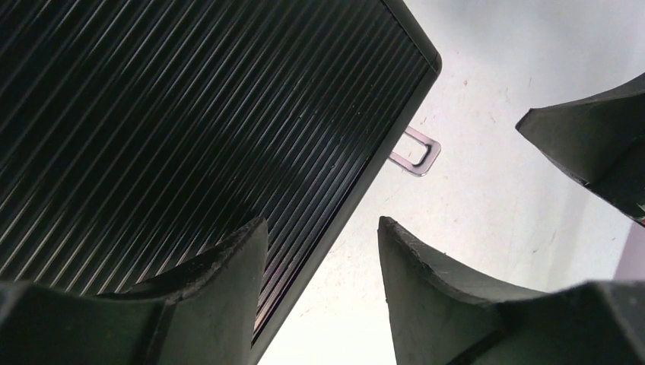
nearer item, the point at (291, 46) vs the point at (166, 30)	the point at (166, 30)
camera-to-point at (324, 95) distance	15.1cm
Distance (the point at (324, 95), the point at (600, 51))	43.9cm
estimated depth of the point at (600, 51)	40.0cm
